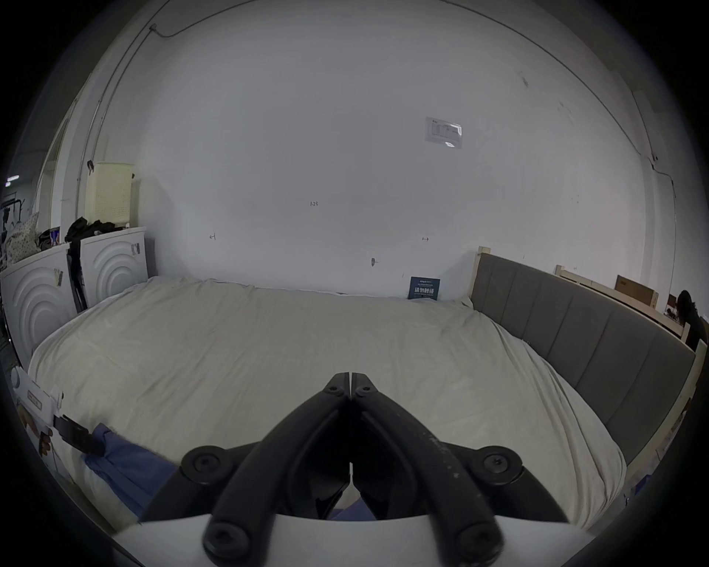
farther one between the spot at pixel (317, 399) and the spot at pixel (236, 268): The spot at pixel (236, 268).
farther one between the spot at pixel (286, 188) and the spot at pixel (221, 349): The spot at pixel (286, 188).
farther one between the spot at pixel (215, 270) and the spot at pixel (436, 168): The spot at pixel (215, 270).
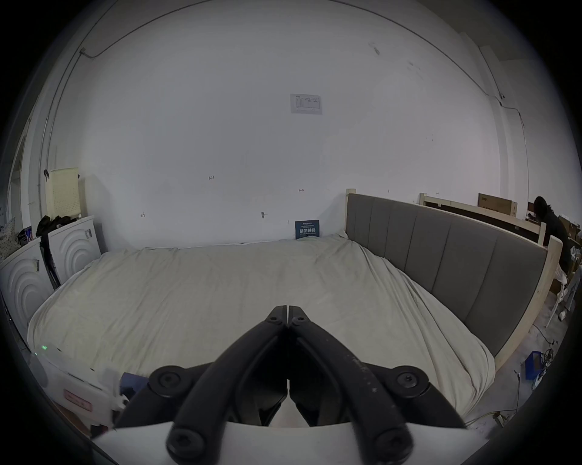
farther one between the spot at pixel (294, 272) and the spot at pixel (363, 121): The spot at pixel (363, 121).
